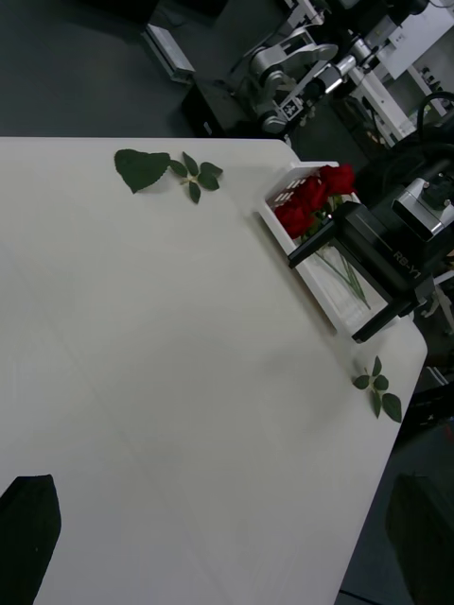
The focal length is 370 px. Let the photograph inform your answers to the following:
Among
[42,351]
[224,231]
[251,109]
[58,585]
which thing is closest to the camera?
[58,585]

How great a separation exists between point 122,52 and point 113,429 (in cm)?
255.7

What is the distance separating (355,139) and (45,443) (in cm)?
529.8

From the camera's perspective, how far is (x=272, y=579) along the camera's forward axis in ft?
1.384

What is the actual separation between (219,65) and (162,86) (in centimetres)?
101.3

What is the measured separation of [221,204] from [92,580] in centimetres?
60.0

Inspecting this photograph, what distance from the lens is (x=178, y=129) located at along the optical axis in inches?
88.65

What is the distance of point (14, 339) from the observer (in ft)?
1.219

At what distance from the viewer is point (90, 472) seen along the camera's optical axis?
358 mm

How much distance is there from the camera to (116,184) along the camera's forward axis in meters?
0.566

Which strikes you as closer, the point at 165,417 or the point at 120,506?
the point at 120,506

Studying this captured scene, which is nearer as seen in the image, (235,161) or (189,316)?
(189,316)

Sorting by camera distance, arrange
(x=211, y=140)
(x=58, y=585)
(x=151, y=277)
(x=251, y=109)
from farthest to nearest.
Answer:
(x=251, y=109) → (x=211, y=140) → (x=151, y=277) → (x=58, y=585)

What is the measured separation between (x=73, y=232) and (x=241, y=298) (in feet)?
0.921

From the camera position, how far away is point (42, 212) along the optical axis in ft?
1.514

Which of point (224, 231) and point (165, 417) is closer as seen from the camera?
point (165, 417)

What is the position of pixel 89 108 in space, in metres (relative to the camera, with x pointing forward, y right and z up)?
(1.843, -0.679, 0.977)

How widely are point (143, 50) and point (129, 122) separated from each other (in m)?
0.812

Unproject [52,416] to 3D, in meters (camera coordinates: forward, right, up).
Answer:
(0.360, -0.169, -0.111)

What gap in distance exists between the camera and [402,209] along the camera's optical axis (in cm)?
32.4

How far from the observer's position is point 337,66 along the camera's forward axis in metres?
1.933

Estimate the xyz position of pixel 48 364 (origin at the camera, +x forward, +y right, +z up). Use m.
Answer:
(0.381, -0.182, -0.064)

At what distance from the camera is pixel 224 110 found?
2.299 meters
